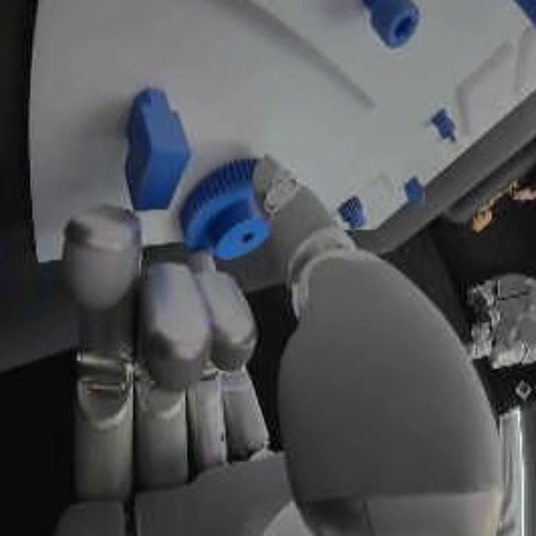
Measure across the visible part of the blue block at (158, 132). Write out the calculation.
True size ~ 3.1 cm
Edges: (158, 89), (158, 208)
Size in the image = 208 - 89 = 119 px
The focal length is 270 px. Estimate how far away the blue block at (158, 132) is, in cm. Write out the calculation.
Depth = focal length * true size / size in the image = 270 * 3.1 / 119 = 7.0 cm
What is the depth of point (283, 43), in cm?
7.9
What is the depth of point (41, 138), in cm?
6.3
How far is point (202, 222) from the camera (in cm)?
12.8
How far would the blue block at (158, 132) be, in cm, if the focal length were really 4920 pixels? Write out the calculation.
Depth = focal length * true size / size in the image = 4920 * 3.1 / 119 = 128.2 cm
